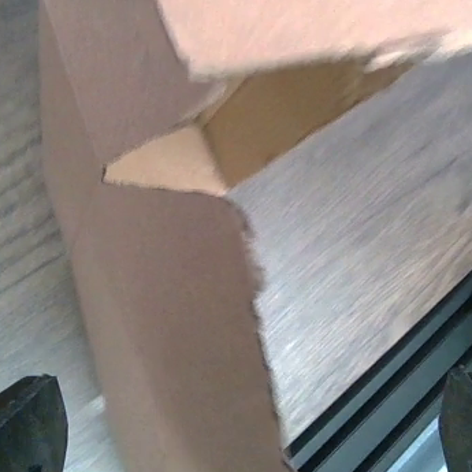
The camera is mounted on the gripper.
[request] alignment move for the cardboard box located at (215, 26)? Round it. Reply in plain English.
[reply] Just 1 cm left and 6 cm up.
